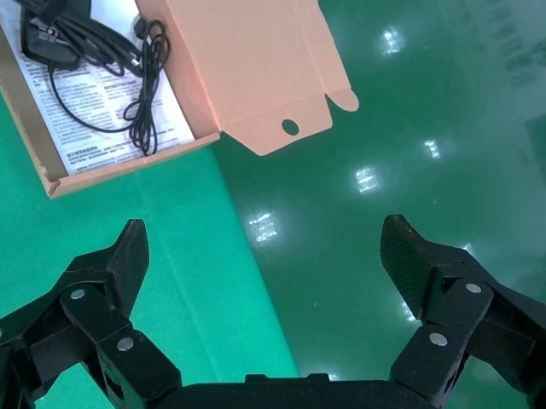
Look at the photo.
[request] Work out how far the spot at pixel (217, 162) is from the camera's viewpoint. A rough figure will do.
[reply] 18 inches, roughly.
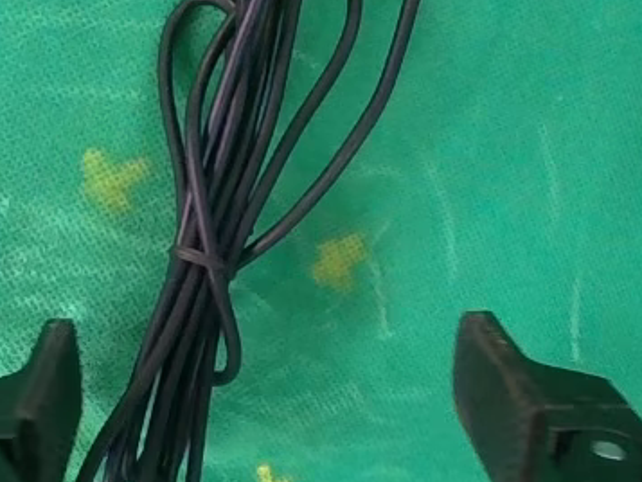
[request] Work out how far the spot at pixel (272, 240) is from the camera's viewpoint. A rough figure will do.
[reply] 7 inches, roughly.
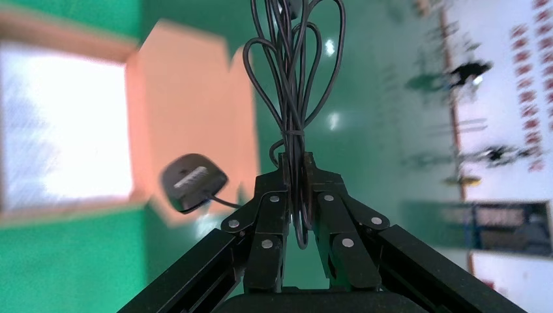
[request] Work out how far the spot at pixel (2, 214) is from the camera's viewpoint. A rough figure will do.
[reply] 13 inches, roughly.
